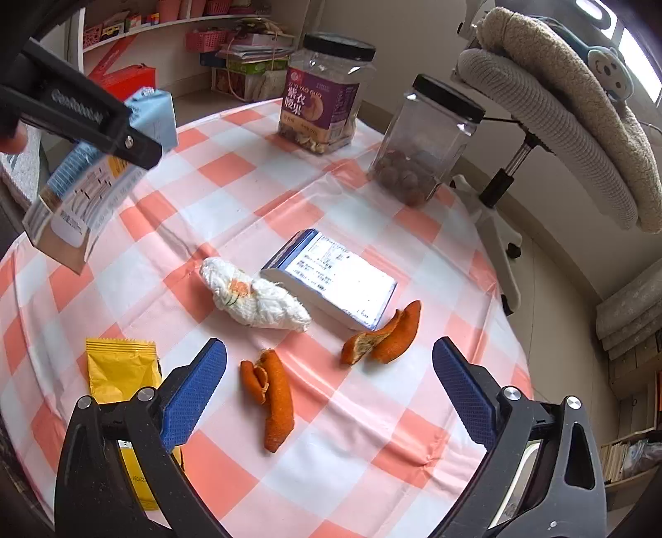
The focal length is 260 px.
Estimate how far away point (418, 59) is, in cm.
75.9
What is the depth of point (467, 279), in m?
0.268
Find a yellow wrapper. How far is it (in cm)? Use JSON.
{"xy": [122, 372], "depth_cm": 12.5}
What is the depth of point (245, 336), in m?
0.180
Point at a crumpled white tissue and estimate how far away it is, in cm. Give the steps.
Location: (253, 300)
Edge pixels: (241, 324), (263, 278)
Span in the image = √((263 − 241)² + (324 − 278)²) = 51 px
Physical span ≈ 3.7 cm
Depth = focal length × physical span / span in the image = 260 × 3.7 / 51 = 18.9 cm
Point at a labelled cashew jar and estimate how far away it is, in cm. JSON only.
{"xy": [321, 95], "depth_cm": 26.0}
